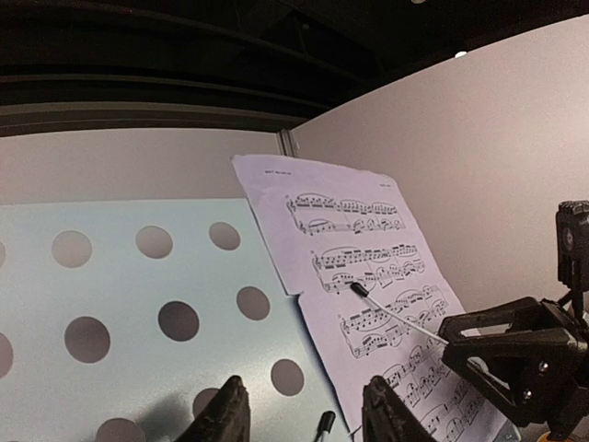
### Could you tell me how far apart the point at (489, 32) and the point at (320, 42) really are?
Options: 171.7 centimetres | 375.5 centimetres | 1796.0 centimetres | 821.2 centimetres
171.7 centimetres

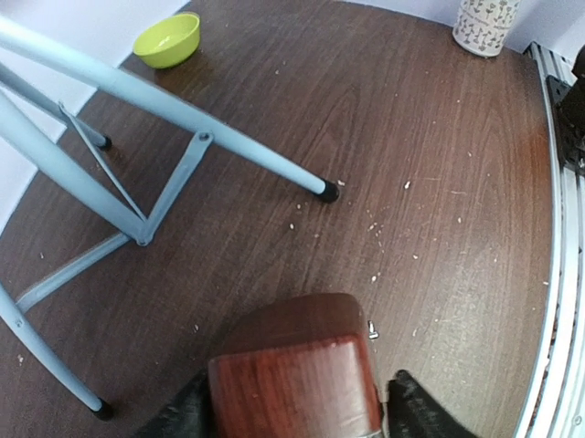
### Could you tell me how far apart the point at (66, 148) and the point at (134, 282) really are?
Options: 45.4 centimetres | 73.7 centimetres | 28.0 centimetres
28.0 centimetres

